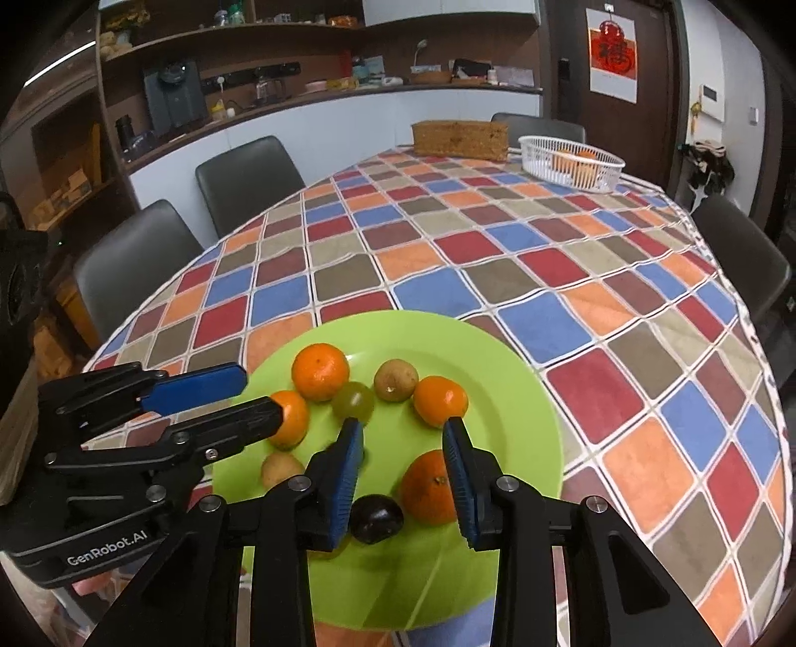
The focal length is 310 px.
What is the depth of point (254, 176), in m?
0.85
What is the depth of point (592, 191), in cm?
49.2
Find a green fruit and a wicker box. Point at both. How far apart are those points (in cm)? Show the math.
Green fruit: at (353, 399), depth ≈ 18.0 cm
Wicker box: at (460, 140), depth ≈ 65.7 cm
Difference in the image plane ≈ 58.5 cm
Depth difference = 65.7 − 18.0 = 47.7 cm
Straight-line distance = √(difference in the image plane² + depth difference²) = √(58.5² + 47.7²) = 75.5 cm
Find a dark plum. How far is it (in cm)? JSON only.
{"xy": [376, 518], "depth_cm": 13.3}
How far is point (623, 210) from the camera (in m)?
0.44
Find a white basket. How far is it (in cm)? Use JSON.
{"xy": [572, 162], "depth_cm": 46.0}
